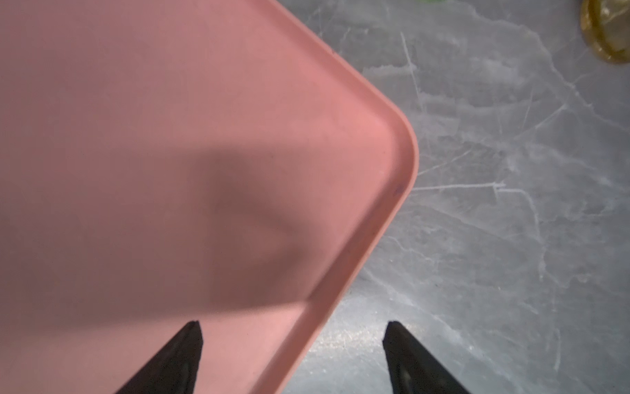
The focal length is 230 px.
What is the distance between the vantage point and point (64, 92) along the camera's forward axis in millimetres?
123

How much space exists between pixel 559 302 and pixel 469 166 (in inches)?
4.31

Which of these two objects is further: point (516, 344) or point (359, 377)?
point (516, 344)

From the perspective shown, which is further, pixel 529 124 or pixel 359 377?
pixel 529 124

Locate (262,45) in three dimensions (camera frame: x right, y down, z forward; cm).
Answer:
(-3.4, -8.8, 14.4)

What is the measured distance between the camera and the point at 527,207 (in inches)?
6.77

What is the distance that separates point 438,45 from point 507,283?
15.7 centimetres

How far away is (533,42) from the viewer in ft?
0.591

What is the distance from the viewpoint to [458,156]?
0.163 metres

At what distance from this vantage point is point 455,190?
16.2 centimetres

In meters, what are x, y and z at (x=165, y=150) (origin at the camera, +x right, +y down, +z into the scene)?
(-0.089, -0.026, 0.132)

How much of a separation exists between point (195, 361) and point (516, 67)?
25.0 centimetres

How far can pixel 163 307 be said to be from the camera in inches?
5.04

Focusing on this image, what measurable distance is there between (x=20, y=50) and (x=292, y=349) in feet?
0.740

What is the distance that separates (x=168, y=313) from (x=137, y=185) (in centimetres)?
7.2

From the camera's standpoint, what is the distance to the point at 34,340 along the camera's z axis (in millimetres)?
115

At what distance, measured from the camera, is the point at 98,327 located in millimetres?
121

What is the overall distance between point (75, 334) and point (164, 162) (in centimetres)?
10.4

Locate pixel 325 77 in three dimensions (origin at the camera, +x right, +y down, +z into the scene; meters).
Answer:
(0.006, -0.070, 0.148)

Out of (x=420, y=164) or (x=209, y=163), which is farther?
(x=420, y=164)

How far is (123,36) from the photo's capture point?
13.0 centimetres
